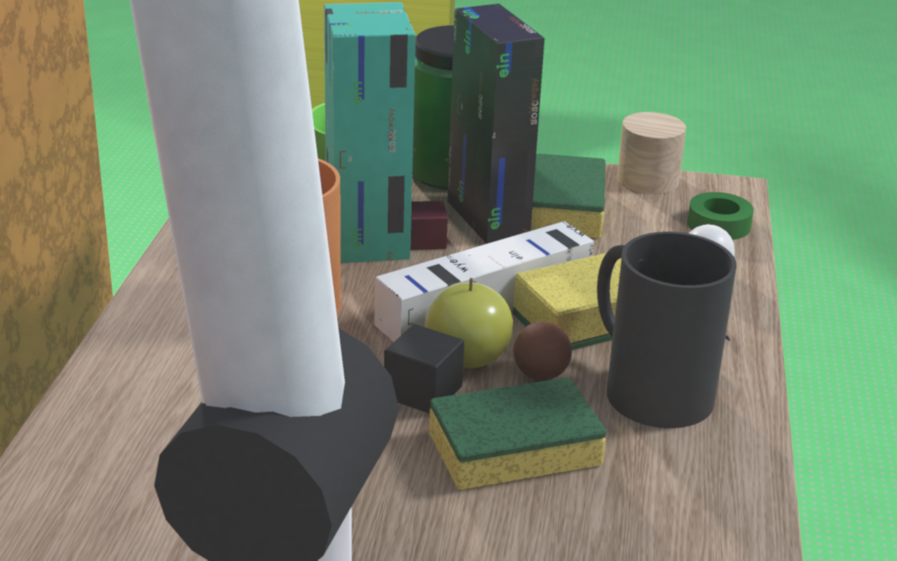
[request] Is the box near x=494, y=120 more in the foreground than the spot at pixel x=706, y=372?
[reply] no
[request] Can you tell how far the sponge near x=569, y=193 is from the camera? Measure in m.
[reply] 1.23 meters
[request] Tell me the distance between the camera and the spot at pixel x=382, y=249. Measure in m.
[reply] 1.17 meters
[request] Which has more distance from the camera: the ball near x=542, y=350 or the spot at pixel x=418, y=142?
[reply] the spot at pixel x=418, y=142
